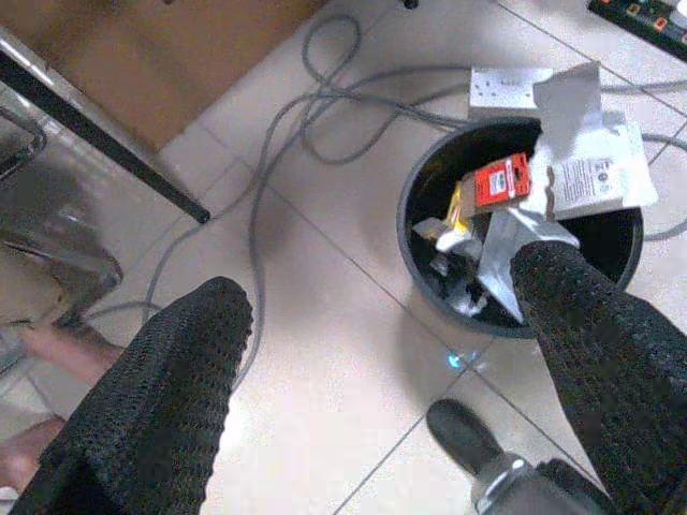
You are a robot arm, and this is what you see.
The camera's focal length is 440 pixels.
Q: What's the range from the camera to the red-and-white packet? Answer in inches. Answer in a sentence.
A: The red-and-white packet sits about 19.2 inches away.
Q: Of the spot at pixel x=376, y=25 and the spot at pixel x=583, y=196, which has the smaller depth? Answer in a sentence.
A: The spot at pixel x=583, y=196 sits closer.
